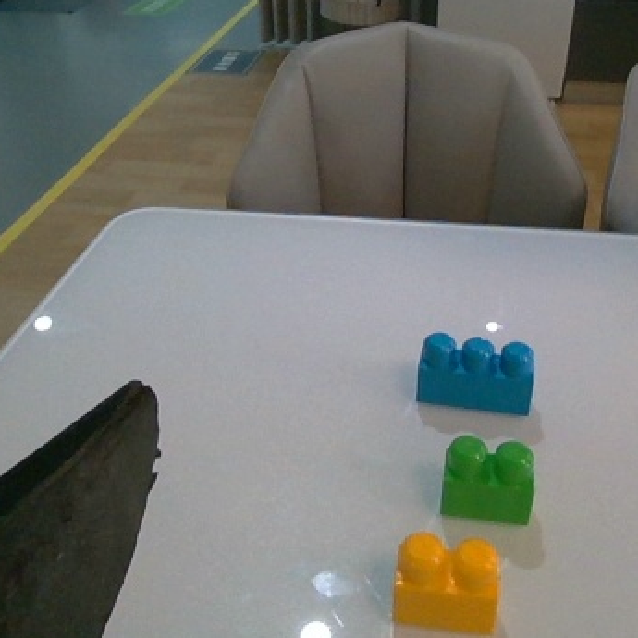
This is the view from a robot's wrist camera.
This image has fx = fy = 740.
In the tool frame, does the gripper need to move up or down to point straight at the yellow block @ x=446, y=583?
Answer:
Down.
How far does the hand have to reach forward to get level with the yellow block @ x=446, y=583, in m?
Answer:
0.200 m.
